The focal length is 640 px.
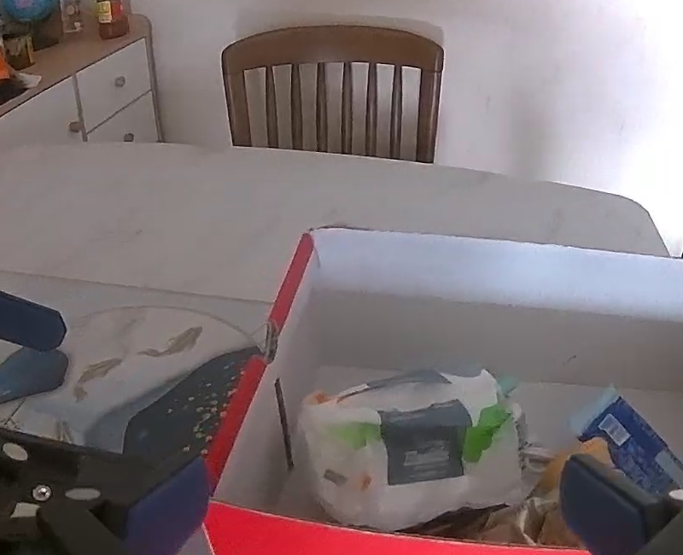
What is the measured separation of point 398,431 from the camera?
0.969ft

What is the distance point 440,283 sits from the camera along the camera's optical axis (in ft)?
1.31

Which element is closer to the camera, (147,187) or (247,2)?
(147,187)

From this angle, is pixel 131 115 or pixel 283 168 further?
pixel 131 115

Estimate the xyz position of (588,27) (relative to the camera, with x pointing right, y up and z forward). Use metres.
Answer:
(0.497, 0.521, 1.165)

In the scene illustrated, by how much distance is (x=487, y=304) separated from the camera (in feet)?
1.32

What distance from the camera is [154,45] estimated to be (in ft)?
4.66

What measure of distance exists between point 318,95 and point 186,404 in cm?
103.0

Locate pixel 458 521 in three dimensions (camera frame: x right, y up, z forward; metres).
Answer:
(0.059, -0.126, 0.308)

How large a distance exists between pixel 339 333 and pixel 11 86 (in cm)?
86.6

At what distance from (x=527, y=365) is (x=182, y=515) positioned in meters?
0.35

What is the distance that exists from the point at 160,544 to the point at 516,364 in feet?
1.16

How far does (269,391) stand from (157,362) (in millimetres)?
184

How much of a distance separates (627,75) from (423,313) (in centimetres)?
105.5

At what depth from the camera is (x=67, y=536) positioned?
74 millimetres

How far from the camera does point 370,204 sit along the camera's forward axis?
654mm

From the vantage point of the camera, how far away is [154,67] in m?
1.45

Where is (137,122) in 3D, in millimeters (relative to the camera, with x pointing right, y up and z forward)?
(-479, 365, 1409)

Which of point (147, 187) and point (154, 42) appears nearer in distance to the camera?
point (147, 187)

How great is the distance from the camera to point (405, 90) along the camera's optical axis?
1.31 meters

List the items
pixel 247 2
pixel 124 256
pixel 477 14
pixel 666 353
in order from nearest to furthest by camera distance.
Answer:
1. pixel 666 353
2. pixel 124 256
3. pixel 477 14
4. pixel 247 2

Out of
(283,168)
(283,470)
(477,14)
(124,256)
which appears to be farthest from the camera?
(477,14)

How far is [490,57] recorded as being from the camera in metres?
1.26
